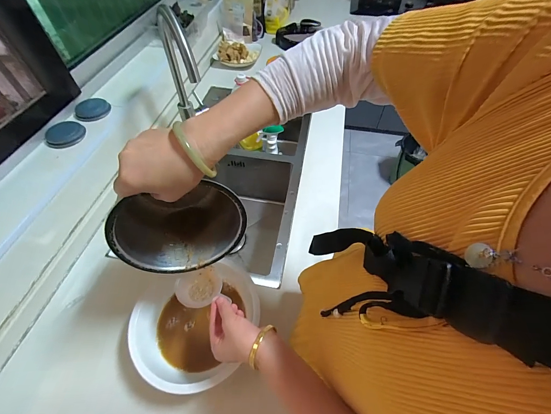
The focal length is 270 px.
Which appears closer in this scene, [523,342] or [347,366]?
[523,342]

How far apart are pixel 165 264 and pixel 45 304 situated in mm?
362

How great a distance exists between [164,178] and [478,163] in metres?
0.273

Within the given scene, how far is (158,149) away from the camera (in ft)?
0.869

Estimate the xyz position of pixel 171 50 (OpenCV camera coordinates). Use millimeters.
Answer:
(-260, -392, 672)

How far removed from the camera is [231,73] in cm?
111.0

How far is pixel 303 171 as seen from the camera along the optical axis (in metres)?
0.758

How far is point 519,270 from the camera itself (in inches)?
5.64

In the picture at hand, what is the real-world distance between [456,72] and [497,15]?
0.039 metres

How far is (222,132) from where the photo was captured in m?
0.270

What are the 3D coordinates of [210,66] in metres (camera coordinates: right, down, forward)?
(-0.276, -0.596, 1.131)

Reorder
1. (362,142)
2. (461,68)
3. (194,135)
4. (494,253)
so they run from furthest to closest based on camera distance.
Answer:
(362,142) > (194,135) > (461,68) > (494,253)

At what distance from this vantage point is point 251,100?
0.276 metres

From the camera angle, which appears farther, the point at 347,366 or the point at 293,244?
the point at 293,244

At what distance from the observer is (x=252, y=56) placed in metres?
1.127

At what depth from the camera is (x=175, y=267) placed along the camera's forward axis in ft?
1.353

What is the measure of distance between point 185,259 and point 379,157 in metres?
1.737

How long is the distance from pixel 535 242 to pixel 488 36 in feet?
0.495

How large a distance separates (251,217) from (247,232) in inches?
2.49

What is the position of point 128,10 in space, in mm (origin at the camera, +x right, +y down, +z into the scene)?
(-560, -748, 1022)

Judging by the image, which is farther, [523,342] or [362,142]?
[362,142]

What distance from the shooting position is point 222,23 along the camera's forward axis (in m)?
1.154

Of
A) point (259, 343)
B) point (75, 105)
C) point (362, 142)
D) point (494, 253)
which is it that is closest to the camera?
point (494, 253)
